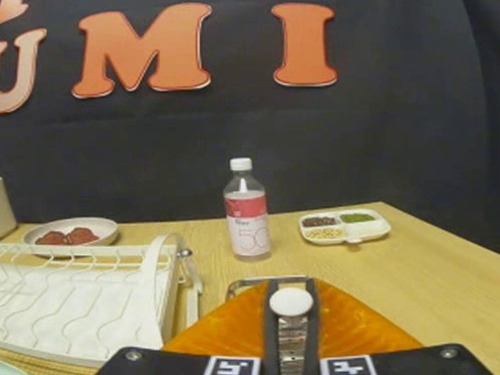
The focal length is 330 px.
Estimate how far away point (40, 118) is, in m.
0.67
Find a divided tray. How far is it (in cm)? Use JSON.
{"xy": [345, 226], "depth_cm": 57.6}
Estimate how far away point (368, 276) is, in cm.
40.2
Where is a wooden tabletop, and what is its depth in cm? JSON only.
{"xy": [487, 298], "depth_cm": 31.5}
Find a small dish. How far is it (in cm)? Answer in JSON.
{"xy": [71, 233], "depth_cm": 56.3}
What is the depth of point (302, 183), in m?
0.79
